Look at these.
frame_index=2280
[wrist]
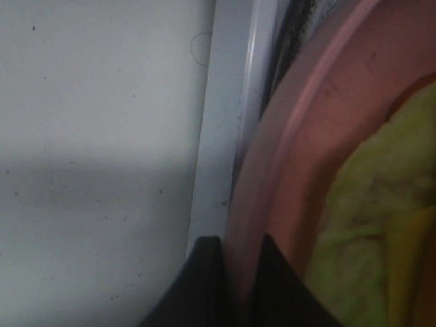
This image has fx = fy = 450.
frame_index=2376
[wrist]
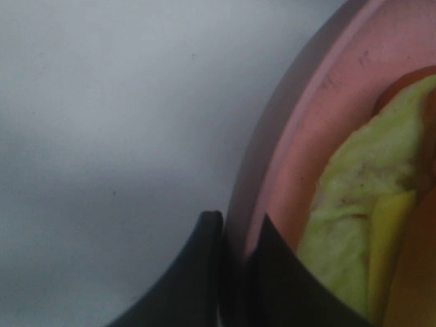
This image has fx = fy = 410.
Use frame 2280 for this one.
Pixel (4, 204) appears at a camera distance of 6.0 inches.
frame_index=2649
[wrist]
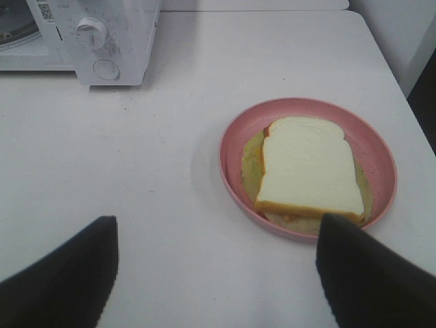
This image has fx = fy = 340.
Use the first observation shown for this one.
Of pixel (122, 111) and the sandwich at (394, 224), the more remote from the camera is pixel (122, 111).
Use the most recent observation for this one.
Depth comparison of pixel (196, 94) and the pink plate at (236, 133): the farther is pixel (196, 94).
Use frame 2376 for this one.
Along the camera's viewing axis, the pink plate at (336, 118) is 4.8 inches out.
